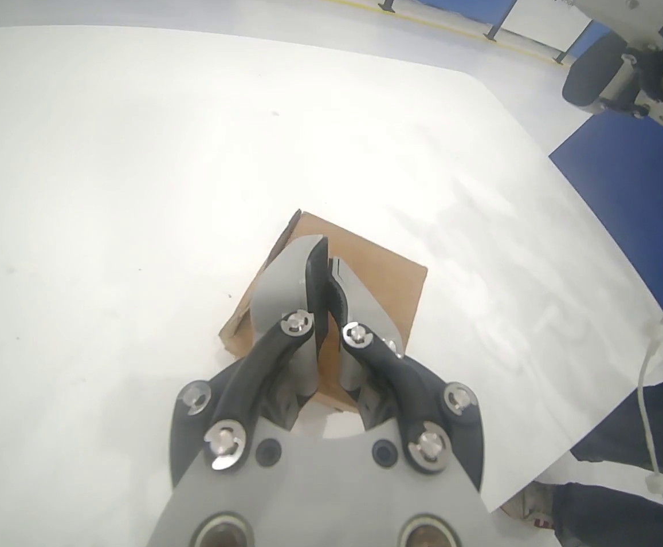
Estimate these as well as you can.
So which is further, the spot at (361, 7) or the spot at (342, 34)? Looking at the spot at (361, 7) and the spot at (342, 34), the one further back is the spot at (361, 7).
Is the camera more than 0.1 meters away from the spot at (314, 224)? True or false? True
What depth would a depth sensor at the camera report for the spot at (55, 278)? The range from the camera to the spot at (55, 278) is 0.18 meters.
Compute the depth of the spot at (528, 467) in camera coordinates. The spot at (528, 467) sits 0.21 meters from the camera.
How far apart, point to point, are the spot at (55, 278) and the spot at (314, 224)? The direct distance between the spot at (55, 278) and the spot at (314, 224) works out to 0.18 meters.
